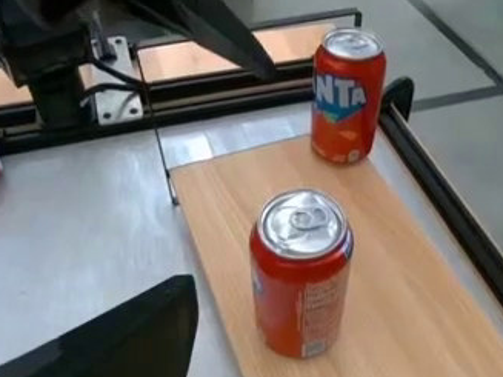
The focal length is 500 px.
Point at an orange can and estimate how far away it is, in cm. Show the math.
Location: (348, 96)
Opposite edges: (343, 164), (352, 28)
Span in the image = √((352 − 343)² + (164 − 28)²) = 136 px
Actual span ≈ 12.6 cm
Depth = focal length × actual span ÷ span in the image = 500 × 12.6 ÷ 136 = 46.3 cm
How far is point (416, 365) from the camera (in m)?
0.375
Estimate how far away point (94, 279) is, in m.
0.460
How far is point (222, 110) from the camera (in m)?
0.622
